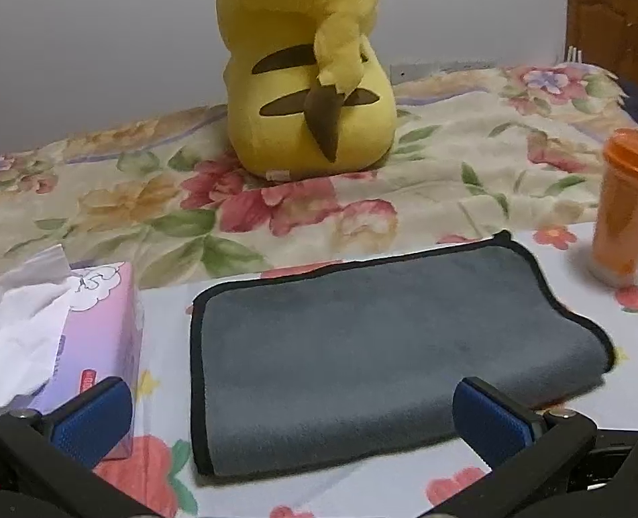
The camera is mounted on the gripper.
Seen from the camera, the surface at [539, 39] lies at a depth of 168.3 cm.
Judging by eye, the surface at [154, 138] is 79.9 cm from the camera.
The surface at [154, 138] lies at a distance from the surface at [493, 17] of about 140.1 cm.
The camera sees the surface at [533, 319] at a depth of 36.5 cm.
